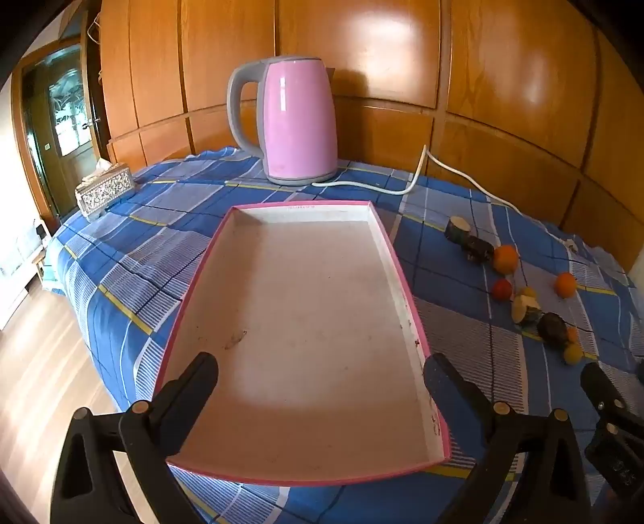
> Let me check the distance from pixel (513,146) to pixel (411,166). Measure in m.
It comes to 0.252 m.
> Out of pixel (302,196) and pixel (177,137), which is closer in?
Pixel (302,196), it seems.
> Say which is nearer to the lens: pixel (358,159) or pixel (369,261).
That's pixel (369,261).
